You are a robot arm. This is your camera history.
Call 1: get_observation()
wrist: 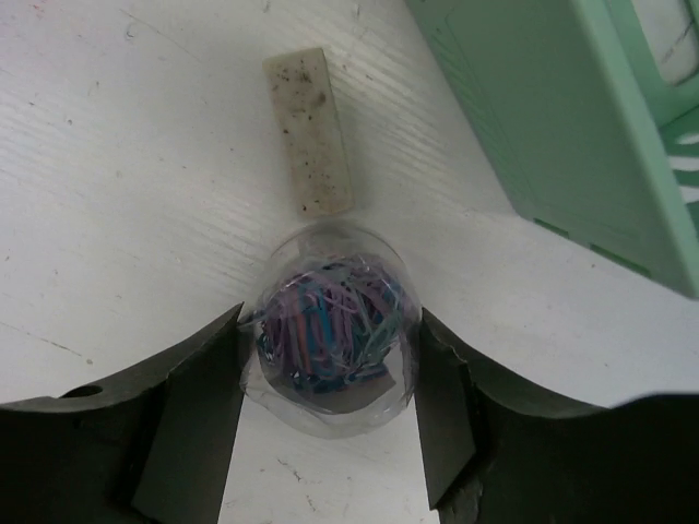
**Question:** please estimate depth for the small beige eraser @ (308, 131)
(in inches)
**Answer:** 5.7in

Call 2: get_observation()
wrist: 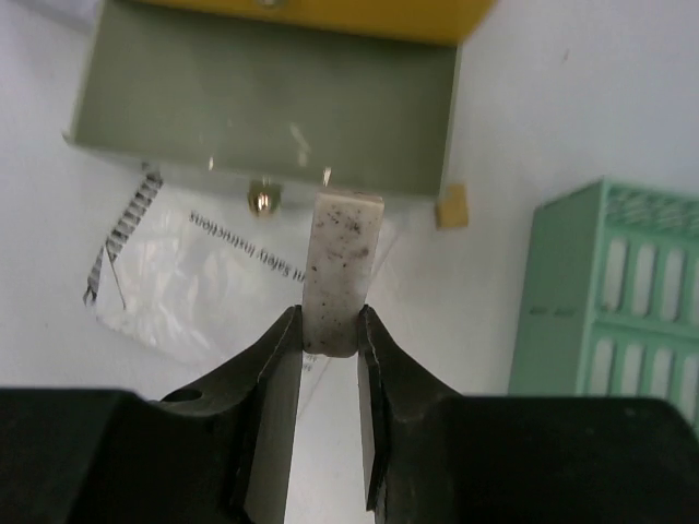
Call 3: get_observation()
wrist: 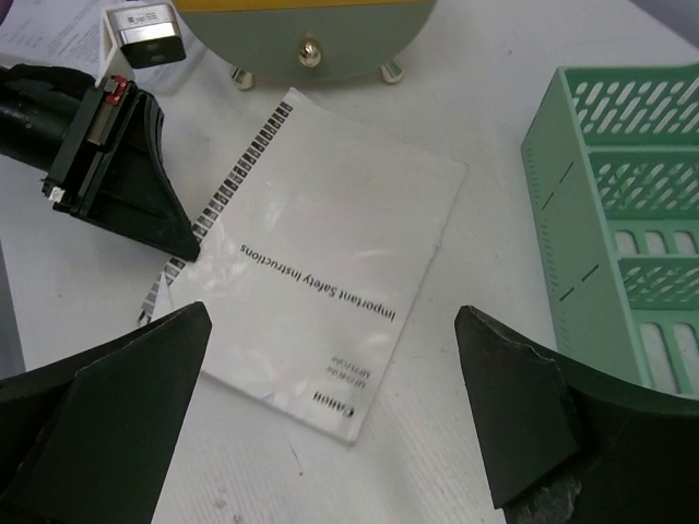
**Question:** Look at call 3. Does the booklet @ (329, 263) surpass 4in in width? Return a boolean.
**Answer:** true

